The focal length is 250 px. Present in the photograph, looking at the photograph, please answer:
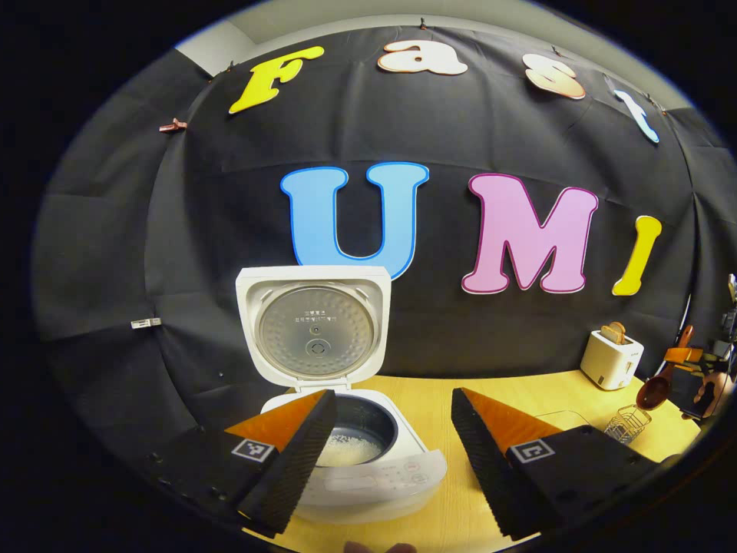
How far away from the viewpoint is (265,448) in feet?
0.219

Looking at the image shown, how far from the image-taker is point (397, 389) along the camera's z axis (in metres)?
0.635

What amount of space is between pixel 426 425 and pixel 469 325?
0.302m

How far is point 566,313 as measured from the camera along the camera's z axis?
0.493 meters

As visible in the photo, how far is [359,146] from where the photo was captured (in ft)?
1.581

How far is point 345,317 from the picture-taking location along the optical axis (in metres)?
0.396

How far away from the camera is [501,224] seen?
1.511 ft

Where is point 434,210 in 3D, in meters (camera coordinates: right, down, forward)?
(0.136, -0.159, 0.489)

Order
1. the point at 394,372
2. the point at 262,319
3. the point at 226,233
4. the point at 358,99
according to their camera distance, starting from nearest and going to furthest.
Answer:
the point at 262,319, the point at 358,99, the point at 226,233, the point at 394,372

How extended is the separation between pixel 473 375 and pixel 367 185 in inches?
25.63

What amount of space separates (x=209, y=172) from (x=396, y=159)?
1.780 feet

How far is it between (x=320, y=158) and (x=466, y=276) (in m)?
0.453

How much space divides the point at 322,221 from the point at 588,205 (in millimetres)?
650

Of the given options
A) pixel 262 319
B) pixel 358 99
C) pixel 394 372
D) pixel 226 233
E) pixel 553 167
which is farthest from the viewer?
pixel 394 372

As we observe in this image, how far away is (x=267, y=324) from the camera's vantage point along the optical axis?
36.3 centimetres

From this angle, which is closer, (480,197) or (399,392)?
(480,197)

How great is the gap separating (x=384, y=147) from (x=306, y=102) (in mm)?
282

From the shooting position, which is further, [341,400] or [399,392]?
[399,392]

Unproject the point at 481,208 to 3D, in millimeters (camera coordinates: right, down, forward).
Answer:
(236, -166, 462)

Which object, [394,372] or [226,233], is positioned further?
[394,372]

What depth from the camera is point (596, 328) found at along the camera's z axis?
19.17 inches

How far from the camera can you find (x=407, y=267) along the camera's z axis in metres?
0.533

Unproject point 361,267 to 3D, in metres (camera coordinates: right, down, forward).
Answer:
(-0.010, -0.016, 0.384)
